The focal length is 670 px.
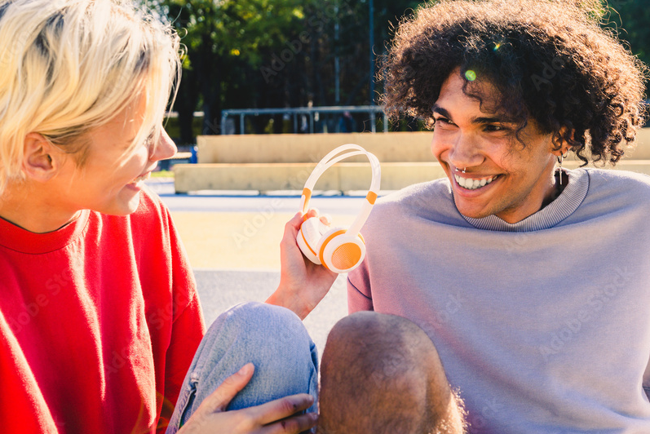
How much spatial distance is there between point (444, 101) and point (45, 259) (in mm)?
1477

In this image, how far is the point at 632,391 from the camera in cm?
211

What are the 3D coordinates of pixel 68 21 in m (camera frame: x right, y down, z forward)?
(-0.63, -0.48, 1.67)

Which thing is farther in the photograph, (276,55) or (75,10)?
(276,55)

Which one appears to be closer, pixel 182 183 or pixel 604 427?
pixel 604 427

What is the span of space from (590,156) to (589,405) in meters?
1.36

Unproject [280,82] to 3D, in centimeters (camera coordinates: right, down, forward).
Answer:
(-267, -817, 4098)

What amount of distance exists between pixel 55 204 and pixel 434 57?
5.21 feet

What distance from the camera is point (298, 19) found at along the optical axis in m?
34.1

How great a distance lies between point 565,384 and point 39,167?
1.66 metres

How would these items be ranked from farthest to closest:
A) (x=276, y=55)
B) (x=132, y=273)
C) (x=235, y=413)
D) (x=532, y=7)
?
(x=276, y=55)
(x=532, y=7)
(x=132, y=273)
(x=235, y=413)

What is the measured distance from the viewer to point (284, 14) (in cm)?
3009

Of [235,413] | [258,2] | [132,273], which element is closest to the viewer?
[235,413]

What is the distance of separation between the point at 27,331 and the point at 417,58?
1.90 meters

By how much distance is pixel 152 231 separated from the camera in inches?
86.2

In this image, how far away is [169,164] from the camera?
26.5 metres

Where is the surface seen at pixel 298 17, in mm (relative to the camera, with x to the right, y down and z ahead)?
(-1232, -9457, 31793)

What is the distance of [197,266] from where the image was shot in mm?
7165

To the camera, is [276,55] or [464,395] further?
[276,55]

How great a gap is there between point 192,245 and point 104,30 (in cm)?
678

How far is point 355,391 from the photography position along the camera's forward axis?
1716 millimetres

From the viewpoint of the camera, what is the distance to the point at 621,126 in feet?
9.40

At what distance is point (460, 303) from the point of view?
7.29 ft
